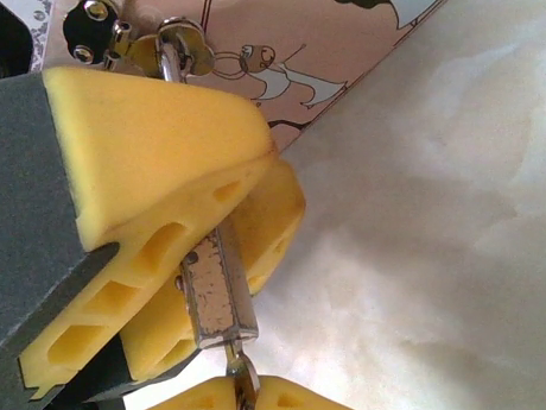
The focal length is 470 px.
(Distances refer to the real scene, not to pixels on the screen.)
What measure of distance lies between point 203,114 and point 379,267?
6.4 cm

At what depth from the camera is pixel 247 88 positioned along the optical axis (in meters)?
0.136

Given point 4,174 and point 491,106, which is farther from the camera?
point 491,106

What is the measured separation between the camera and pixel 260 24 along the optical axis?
0.115 metres

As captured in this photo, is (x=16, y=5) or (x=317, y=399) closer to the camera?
(x=317, y=399)

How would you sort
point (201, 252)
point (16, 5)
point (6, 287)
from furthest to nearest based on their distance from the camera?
point (16, 5), point (201, 252), point (6, 287)

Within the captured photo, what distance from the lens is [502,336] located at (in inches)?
3.59

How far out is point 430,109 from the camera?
0.118 meters

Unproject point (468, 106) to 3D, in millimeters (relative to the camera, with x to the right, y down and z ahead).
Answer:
(43, -22, 108)

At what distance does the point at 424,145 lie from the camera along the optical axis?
11.7cm

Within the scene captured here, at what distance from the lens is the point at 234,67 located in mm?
127

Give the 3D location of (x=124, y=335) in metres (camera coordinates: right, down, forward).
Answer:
(-0.038, 0.033, 0.115)

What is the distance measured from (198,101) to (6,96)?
0.111ft

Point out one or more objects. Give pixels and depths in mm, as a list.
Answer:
- table [475,234]: 101 mm
- padlock [211,290]: 88 mm
- key [240,372]: 88 mm
- pink tin [356,7]: 116 mm

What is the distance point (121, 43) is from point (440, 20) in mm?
78

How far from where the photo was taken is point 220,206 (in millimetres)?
86

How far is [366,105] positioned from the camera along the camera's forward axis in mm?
140

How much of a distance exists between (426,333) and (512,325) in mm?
20
